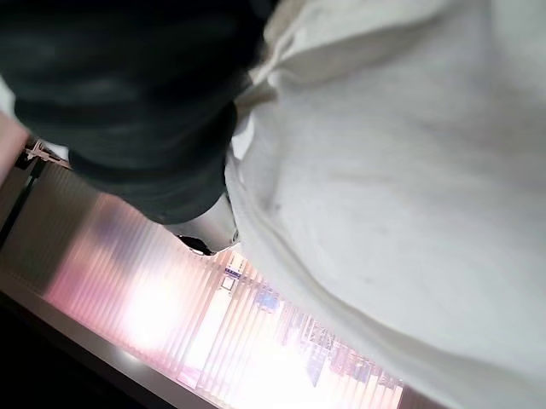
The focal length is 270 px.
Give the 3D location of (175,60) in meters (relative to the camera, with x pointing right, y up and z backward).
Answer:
(-0.038, 0.070, -0.121)

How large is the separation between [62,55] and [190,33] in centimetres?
5.2

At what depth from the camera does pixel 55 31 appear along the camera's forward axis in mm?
99

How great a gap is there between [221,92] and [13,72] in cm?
8.7

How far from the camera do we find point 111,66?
0.111 meters

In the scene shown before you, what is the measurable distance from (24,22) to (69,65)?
1.9 centimetres

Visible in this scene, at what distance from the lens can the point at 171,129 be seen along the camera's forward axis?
0.451 feet

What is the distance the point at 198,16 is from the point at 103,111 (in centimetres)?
6.0

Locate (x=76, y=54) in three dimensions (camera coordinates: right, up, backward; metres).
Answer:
(-0.072, 0.064, -0.105)

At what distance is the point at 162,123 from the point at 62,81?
0.042 metres

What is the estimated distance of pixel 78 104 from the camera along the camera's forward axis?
124 millimetres

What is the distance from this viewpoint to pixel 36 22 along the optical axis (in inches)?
3.88

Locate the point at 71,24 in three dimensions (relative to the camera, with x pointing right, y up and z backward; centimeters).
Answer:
(-7.0, 7.2, -9.9)

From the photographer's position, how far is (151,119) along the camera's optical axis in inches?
5.09

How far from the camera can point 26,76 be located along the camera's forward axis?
113 mm

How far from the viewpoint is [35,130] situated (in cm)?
13.5

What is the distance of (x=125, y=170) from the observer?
156 millimetres
